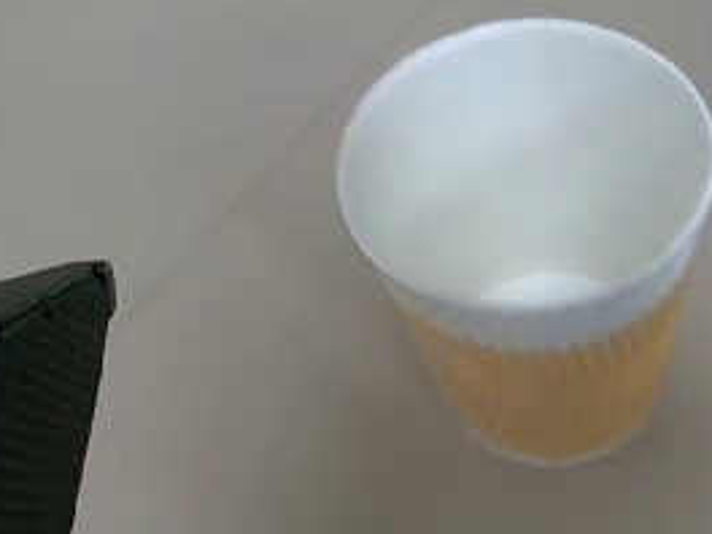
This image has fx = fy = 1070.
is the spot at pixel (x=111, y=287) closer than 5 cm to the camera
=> no
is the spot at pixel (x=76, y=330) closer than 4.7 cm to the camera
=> no
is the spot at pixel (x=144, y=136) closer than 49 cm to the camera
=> yes
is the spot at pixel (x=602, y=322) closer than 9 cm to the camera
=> no
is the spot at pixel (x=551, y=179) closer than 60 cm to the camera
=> yes
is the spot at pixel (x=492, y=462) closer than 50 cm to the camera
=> yes
